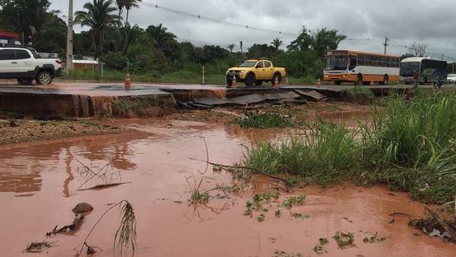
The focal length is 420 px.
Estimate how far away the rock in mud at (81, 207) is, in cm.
437.5
